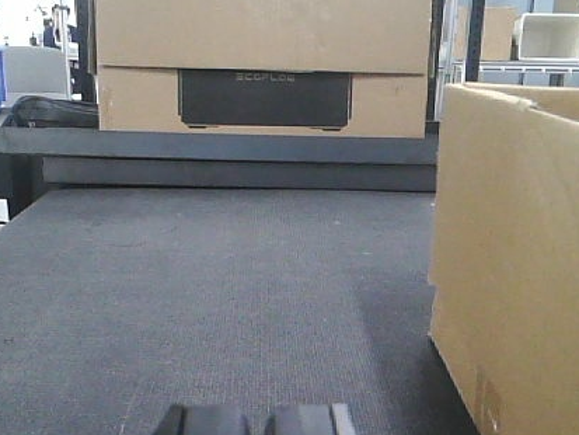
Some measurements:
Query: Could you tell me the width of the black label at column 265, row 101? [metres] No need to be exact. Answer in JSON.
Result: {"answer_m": 0.07}
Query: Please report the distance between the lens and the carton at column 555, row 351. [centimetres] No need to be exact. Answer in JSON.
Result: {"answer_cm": 29}
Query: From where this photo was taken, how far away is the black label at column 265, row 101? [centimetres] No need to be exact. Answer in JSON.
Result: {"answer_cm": 97}
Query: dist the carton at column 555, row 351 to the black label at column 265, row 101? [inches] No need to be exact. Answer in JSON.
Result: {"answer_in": 29}
